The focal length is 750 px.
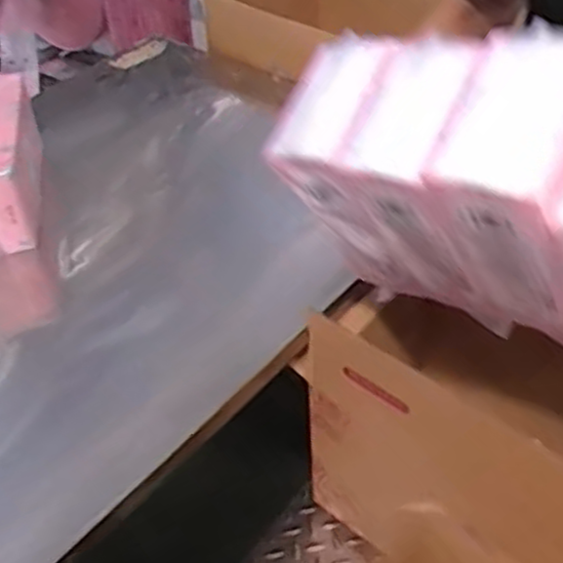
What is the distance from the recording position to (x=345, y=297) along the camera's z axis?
901 mm

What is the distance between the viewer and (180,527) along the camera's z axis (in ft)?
6.075

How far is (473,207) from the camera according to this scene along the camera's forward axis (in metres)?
0.534

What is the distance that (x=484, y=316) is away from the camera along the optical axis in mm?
764

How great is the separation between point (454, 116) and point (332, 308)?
371 mm

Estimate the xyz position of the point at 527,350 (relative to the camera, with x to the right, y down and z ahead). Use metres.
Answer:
(0.305, 0.086, 0.950)

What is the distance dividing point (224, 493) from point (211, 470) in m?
0.068

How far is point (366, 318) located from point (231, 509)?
110.6 cm

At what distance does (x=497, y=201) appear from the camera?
519 millimetres

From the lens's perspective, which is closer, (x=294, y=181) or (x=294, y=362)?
(x=294, y=181)

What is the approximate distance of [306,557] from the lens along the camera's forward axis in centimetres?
98.6

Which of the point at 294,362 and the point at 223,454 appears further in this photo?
the point at 223,454

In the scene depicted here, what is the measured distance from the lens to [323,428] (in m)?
0.902

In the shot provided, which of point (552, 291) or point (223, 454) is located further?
point (223, 454)

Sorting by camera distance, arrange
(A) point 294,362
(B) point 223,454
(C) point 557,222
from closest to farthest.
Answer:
(C) point 557,222 → (A) point 294,362 → (B) point 223,454

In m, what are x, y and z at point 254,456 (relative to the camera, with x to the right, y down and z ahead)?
(-0.067, 0.427, 1.840)

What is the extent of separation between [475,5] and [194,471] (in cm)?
132.4

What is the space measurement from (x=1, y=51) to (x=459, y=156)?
1.609 m

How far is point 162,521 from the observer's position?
72.49 inches

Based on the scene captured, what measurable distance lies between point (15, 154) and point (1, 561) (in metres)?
0.758

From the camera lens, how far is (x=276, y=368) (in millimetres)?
828

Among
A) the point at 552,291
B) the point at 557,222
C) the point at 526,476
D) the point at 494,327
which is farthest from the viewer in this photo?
the point at 494,327

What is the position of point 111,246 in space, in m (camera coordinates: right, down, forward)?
(-0.257, -0.053, 1.131)
